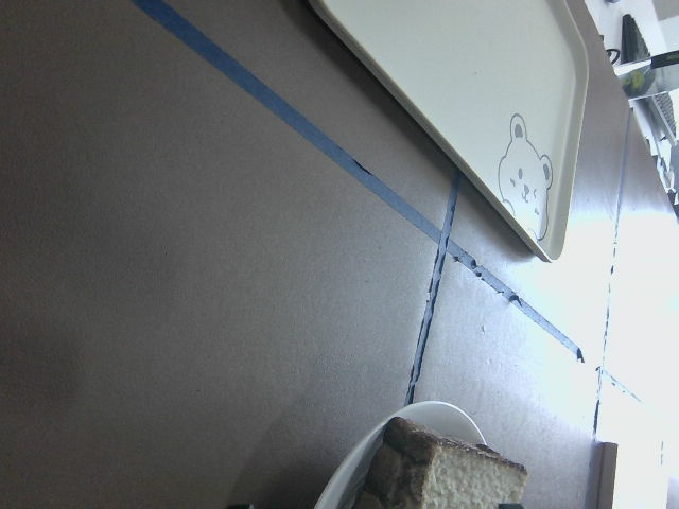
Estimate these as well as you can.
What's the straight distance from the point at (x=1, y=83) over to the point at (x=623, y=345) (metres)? 0.763m
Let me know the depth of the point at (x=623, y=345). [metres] 0.697m
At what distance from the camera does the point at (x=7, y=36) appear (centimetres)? 16.1cm
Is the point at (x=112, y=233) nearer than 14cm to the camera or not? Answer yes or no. no
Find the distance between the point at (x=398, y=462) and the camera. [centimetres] 23.8cm
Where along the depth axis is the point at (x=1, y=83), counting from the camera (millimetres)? 160mm
